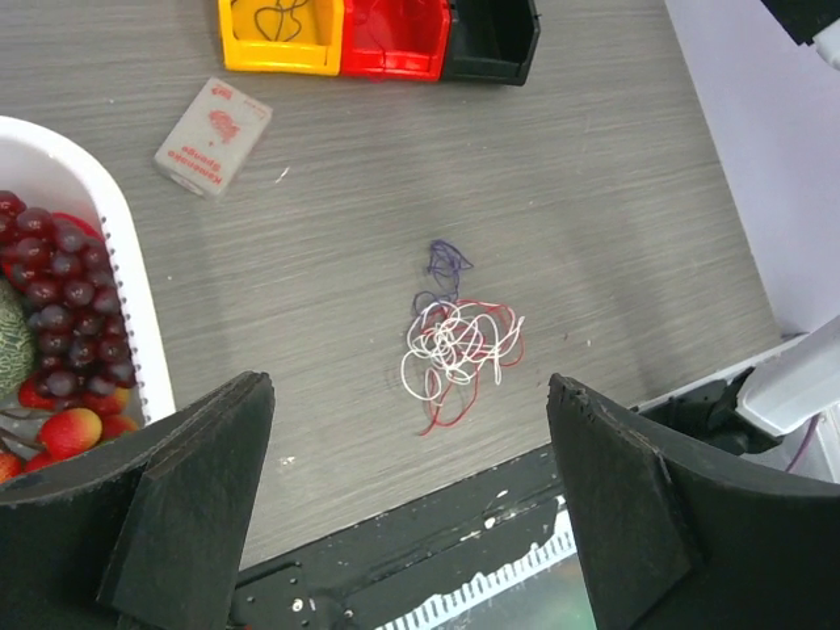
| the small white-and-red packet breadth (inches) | 2.8 |
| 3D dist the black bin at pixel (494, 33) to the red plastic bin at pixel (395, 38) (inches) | 5.7 |
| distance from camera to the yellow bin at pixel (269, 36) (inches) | 22.5 |
